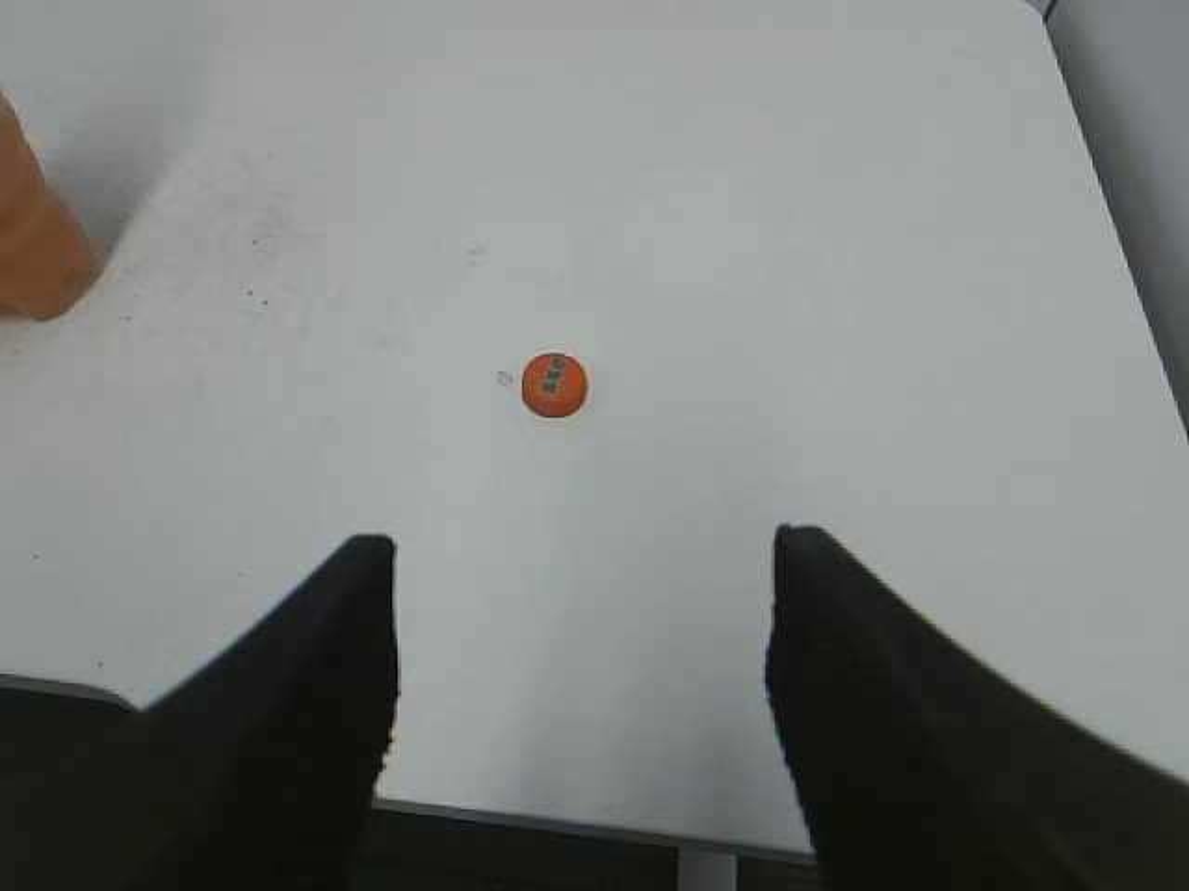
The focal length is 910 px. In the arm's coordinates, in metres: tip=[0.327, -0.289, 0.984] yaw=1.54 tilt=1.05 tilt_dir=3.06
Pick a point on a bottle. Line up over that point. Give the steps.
Bottle: at (47, 258)
Where the gripper would land: (516, 878)
Offset right in the image ≈ -0.215 m
Offset up in the image ≈ 0.244 m
Image right, in the arm's axes = (cos(yaw), sin(yaw)) = (cos(1.54), sin(1.54)) = (0.031, 1.000)
Image up, in the arm's axes = (-sin(yaw), cos(yaw)) = (-1.000, 0.031)
Move = offset right × image right + offset up × image up = -0.215 × (0.031, 1.000) + 0.244 × (-1.000, 0.031) = (-0.251, -0.207) m
New position = tip + move = (0.327, -0.289) + (-0.251, -0.207) = (0.076, -0.496) m
Length of the move = √((-0.251)² + (-0.207)²) = 0.325 m
Already lined up (within 0.02 m)? 0.325 ≥ 0.02, so no
